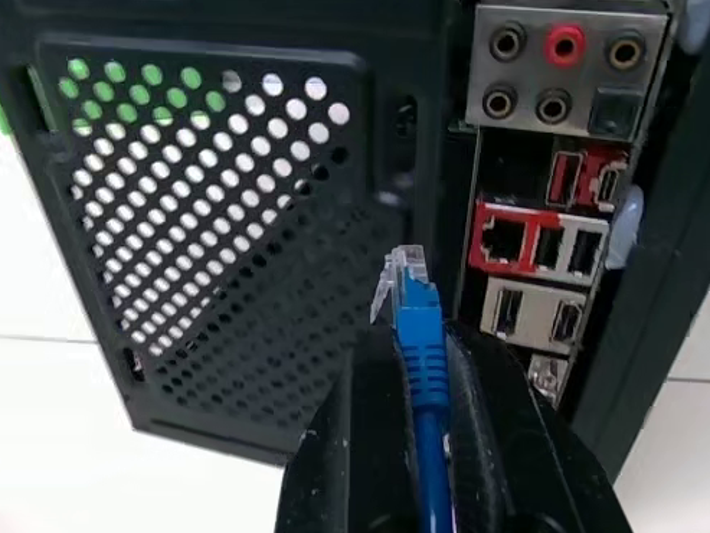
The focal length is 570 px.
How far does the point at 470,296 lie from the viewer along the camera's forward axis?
0.155 metres

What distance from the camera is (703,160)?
0.380ft

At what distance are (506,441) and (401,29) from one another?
8.6 cm

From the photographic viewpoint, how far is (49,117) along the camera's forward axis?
15.5 cm

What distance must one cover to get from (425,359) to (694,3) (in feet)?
0.261

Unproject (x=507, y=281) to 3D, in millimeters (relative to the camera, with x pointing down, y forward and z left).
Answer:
(4, 149, -40)

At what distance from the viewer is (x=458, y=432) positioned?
7.6 cm

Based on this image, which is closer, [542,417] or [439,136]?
[542,417]

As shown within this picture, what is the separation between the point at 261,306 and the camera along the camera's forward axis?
0.176m

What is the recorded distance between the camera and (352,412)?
2.72 inches

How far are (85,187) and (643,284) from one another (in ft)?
0.502

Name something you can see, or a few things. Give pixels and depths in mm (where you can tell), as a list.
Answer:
- red-framed port (500, 241): 142 mm
- blue ethernet cable (425, 376)

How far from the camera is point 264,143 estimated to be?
140 millimetres

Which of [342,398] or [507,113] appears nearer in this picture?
[342,398]

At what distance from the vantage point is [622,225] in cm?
13.2

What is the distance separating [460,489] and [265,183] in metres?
0.097

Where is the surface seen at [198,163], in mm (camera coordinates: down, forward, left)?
(-27, 150, 41)

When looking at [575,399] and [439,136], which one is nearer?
[439,136]
